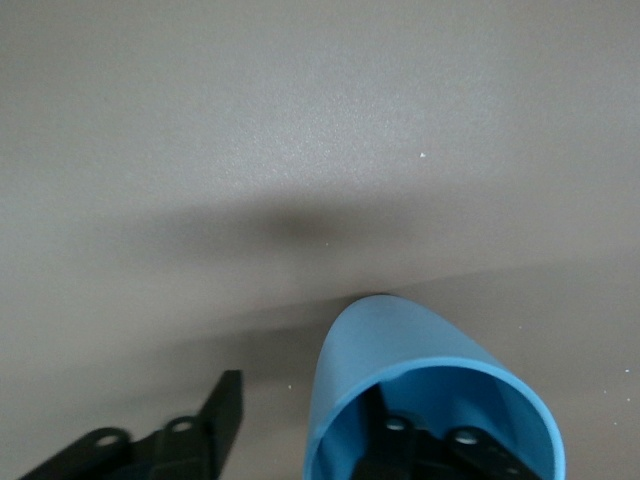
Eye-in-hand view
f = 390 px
In terms of distance from the camera, does the spot at column 207, row 371 exceed the spot at column 163, row 123? Return a boolean.
True
camera to the spot at column 350, row 218 distance pls
In millimetres, please. A rough figure will do. Tell me briefly.
Somewhere near 203 mm.
Tell me the distance from the viewpoint to the spot at column 370, row 291. In millimetres, please. A rough figure will do. Tell me briefly.
About 213 mm.
Distance between the spot at column 403, row 337 and the spot at column 163, row 123 please
In millimetres, please. A rough figure will do. Answer in a sentence.
It's about 151 mm.
